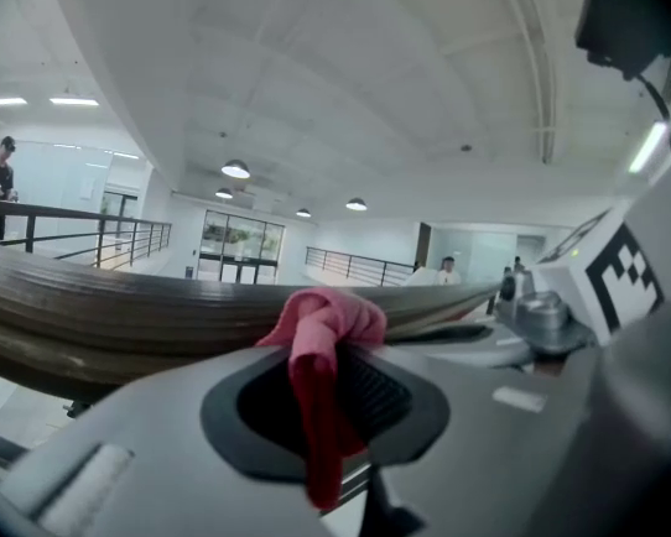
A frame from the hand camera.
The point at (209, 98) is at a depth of 7.1 ft.
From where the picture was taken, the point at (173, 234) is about 16.7 ft away.
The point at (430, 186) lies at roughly 13.8 ft from the camera.
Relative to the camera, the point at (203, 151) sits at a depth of 12.8 ft.
